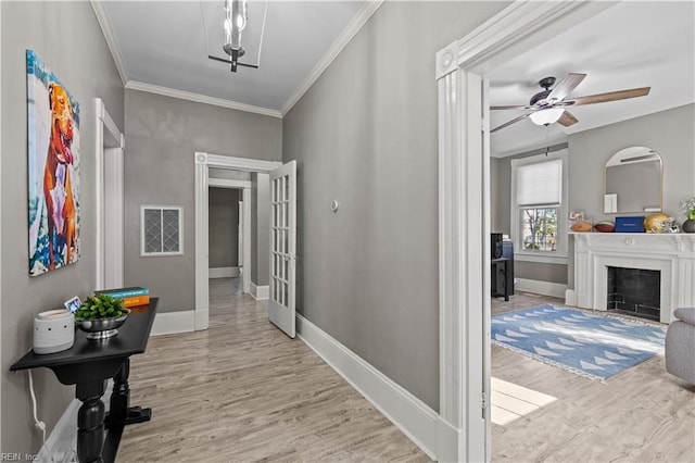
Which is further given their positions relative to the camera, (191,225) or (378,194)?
(191,225)

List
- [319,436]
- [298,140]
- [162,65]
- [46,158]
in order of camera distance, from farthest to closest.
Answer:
1. [298,140]
2. [162,65]
3. [319,436]
4. [46,158]

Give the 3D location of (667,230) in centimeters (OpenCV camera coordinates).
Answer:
(408, -1, 424)

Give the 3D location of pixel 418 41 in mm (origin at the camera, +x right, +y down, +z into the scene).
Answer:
(423, -1128, 1977)

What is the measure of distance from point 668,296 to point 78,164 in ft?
21.0

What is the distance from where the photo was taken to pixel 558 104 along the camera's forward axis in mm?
3307

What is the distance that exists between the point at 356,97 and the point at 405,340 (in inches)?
74.1

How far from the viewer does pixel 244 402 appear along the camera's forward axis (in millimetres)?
2418

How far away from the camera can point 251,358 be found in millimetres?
3238

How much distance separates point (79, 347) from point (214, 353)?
2.05 m

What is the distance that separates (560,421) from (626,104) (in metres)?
4.27

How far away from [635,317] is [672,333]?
237 cm

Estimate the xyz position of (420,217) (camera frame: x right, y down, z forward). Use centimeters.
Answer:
(43, -8, 195)

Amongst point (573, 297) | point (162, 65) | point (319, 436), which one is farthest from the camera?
point (573, 297)

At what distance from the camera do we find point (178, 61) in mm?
3287

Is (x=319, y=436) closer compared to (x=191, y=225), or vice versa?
(x=319, y=436)

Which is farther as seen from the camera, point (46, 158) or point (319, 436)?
point (319, 436)

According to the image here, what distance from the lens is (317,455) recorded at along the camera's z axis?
1.86 meters

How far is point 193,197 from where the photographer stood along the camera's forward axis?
4.09 m

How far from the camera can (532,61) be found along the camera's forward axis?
317 centimetres

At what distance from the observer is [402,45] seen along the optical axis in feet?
6.95

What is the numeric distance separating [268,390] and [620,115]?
575cm

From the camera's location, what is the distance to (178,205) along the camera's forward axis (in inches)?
159
